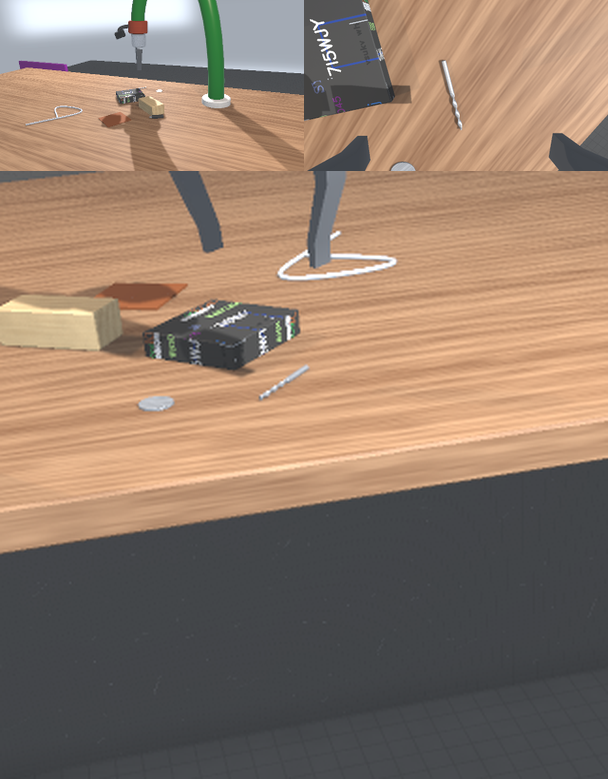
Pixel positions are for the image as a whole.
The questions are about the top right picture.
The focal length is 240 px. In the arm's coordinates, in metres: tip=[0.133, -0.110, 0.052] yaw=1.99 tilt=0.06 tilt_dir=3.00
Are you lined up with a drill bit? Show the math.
Drill bit: at (451, 92)
Spot straight below the gripper: (449, 101)
Gap right in the image ≈ 0.001 m
Gap up in the image ≈ 0.009 m
Image right, in the arm's axes = (cos(yaw), sin(yaw)) = (cos(1.99), sin(1.99)) = (-0.407, 0.913)
Image up, in the arm's axes = (-sin(yaw), cos(yaw)) = (-0.913, -0.407)
Move = gap right · image right + gap up · image up = 0.001 · (-0.407, 0.913) + 0.009 · (-0.913, -0.407) = (-0.009, -0.003) m
New position = tip + move = (0.133, -0.110) + (-0.009, -0.003) = (0.124, -0.113) m
Distance to move = √((-0.009)² + (-0.003)²) = 0.009 m
Lined up (within 0.02 m)? 0.009 < 0.02, so yes
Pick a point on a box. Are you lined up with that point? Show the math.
Box: at (322, 51)
Spot straight below the gripper: (449, 101)
Gap right in the image ≈ -0.098 m
Gap up in the image ≈ 0.046 m
Image right, in the arm's axes = (cos(yaw), sin(yaw)) = (cos(1.99), sin(1.99)) = (-0.407, 0.913)
Image up, in the arm's axes = (-sin(yaw), cos(yaw)) = (-0.913, -0.407)
Move = gap right · image right + gap up · image up = -0.098 · (-0.407, 0.913) + 0.046 · (-0.913, -0.407) = (-0.002, -0.108) m
New position = tip + move = (0.133, -0.110) + (-0.002, -0.108) = (0.131, -0.218) m
Distance to move = √((-0.002)² + (-0.108)²) = 0.108 m
Lined up (within 0.02 m)? 0.108 ≥ 0.02, so no
